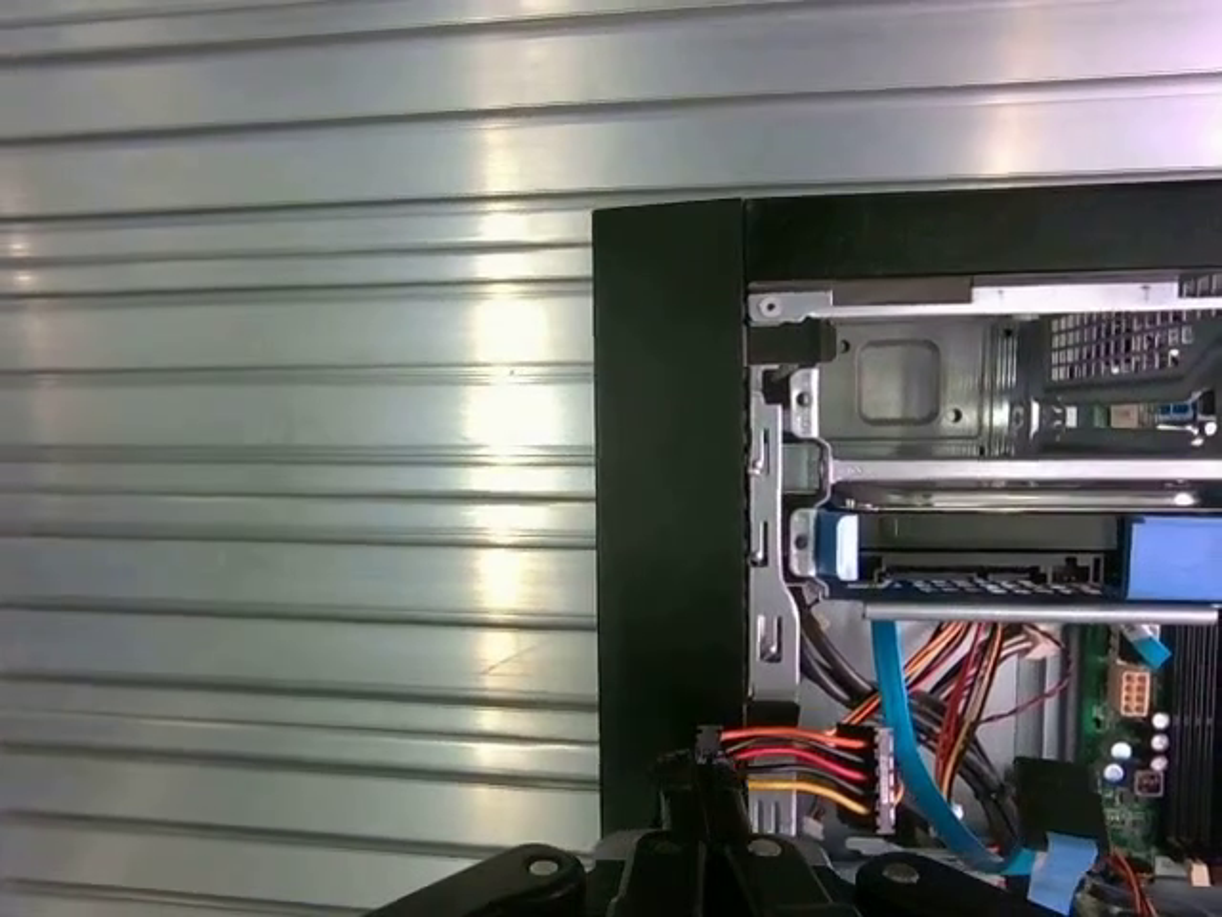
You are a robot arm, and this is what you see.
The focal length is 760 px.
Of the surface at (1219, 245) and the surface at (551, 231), the surface at (1219, 245) is higher.
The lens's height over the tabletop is 14.1 inches.
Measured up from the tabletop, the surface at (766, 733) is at 7.1 inches.
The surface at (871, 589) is 5.8 inches above the tabletop.
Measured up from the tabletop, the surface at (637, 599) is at 6.9 inches.
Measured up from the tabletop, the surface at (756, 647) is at 6.8 inches.
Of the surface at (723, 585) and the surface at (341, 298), the surface at (341, 298) is lower.
